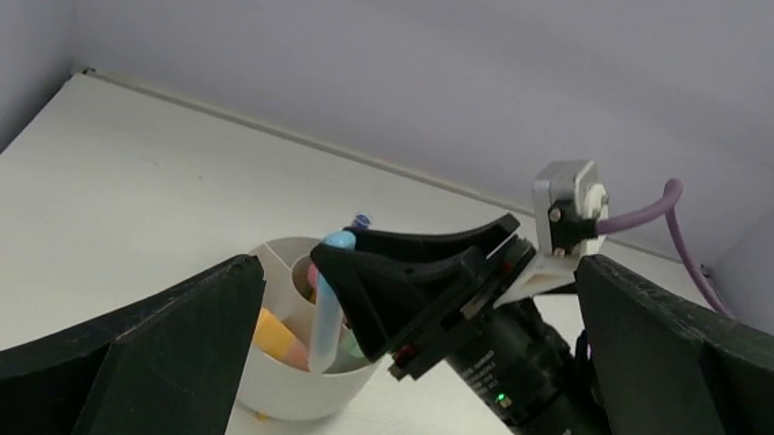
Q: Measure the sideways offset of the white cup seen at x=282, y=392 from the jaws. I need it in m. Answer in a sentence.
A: For the fingers to line up with the white cup seen at x=282, y=392, the hand should shift 0.116 m left.
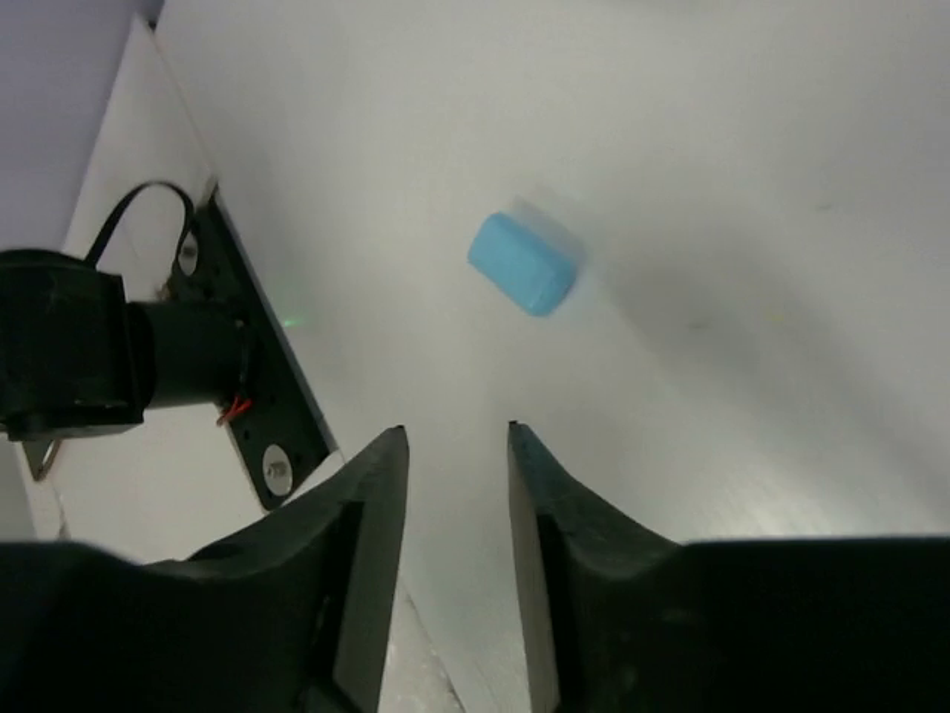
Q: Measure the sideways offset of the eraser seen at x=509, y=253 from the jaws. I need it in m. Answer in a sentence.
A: For the fingers to line up with the eraser seen at x=509, y=253, the hand should shift 0.017 m right.
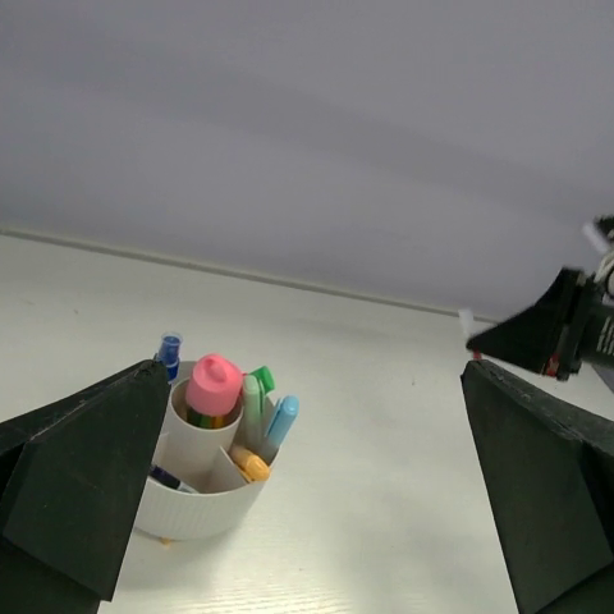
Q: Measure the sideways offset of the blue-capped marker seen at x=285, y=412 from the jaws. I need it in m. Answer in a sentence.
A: For the fingers to line up with the blue-capped marker seen at x=285, y=412, the hand should shift 0.033 m left.
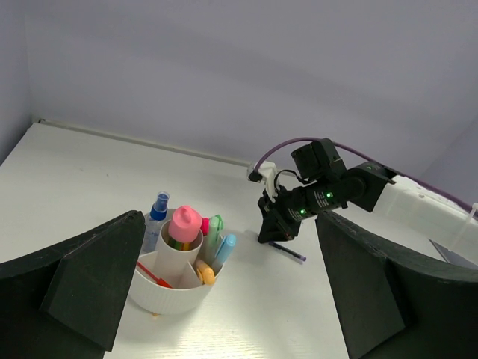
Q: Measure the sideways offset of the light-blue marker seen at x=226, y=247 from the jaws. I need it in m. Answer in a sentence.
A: For the fingers to line up with the light-blue marker seen at x=226, y=247, the hand should shift 0.014 m left.
